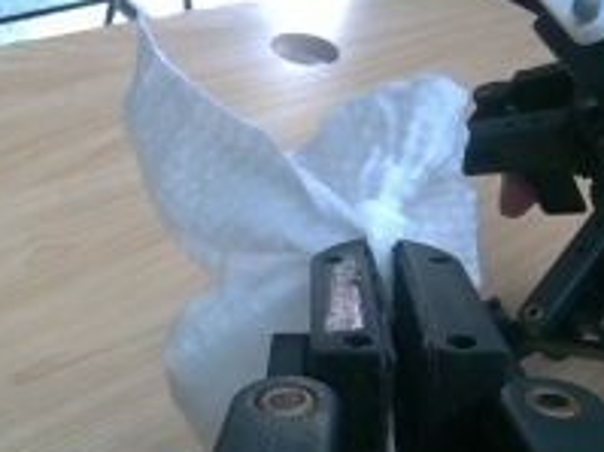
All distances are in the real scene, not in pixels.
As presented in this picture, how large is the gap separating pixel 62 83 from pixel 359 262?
357 mm

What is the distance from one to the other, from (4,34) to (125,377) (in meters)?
1.536

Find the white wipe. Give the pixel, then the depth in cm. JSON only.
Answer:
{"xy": [283, 216], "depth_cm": 12.9}

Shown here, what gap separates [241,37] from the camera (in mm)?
488

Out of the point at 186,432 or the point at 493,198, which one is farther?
the point at 493,198

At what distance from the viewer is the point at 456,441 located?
0.076m

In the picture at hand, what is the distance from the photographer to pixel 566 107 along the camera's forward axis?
0.759ft

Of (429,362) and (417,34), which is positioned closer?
(429,362)

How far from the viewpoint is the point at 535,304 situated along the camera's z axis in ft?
0.614

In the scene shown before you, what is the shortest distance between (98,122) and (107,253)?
10.8cm

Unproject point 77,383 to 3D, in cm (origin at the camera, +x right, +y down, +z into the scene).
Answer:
(-8.6, 6.1, 25.1)

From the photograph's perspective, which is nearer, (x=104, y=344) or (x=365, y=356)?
(x=365, y=356)

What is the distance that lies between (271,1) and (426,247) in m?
0.475

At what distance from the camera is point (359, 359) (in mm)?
77

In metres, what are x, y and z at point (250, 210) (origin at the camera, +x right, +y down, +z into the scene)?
(-0.010, -0.003, 0.134)

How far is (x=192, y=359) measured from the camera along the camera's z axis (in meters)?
0.129

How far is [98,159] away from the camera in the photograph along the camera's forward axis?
35.9 centimetres

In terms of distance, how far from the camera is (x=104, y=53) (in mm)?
444
